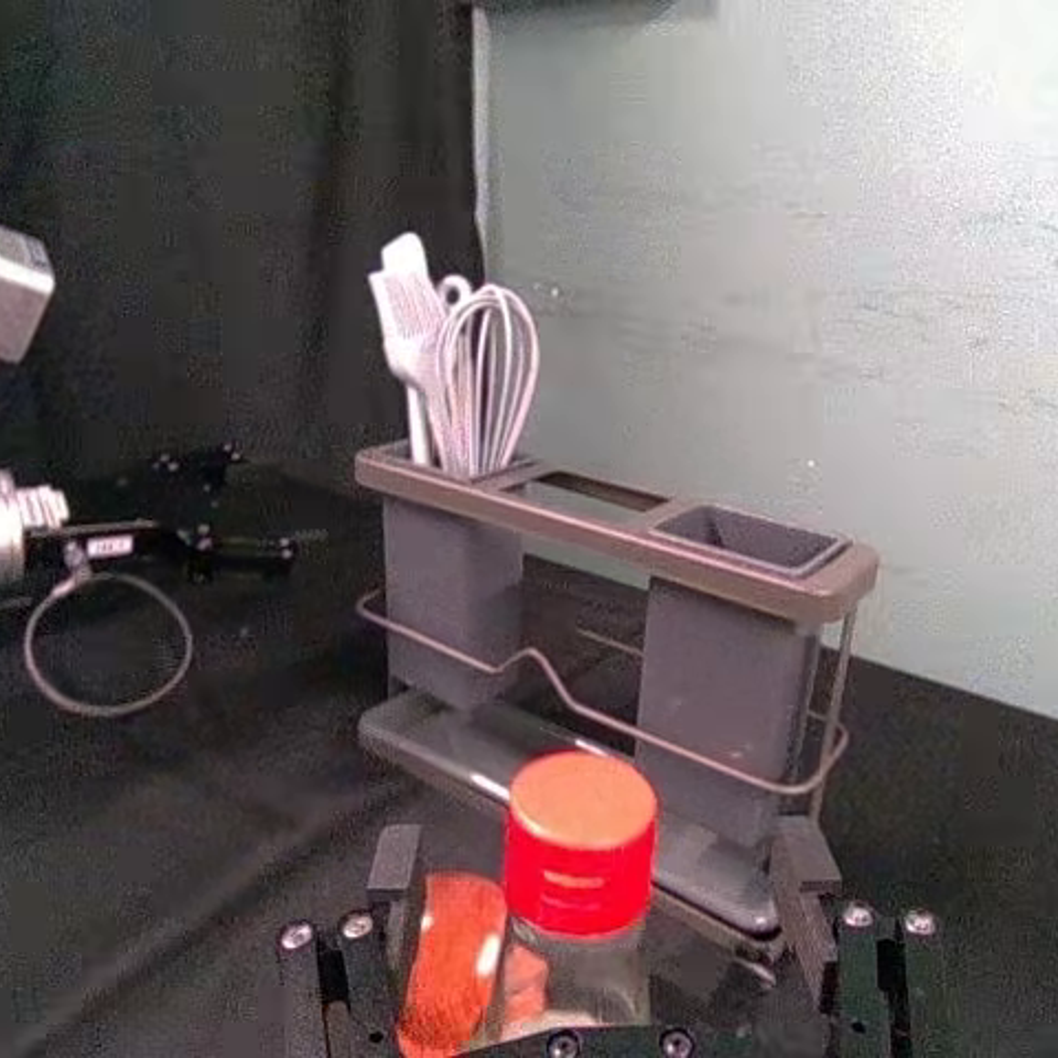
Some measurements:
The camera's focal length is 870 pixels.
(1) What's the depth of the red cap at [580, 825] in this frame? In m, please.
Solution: 0.158 m
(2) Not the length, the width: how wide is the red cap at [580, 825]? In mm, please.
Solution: 27 mm
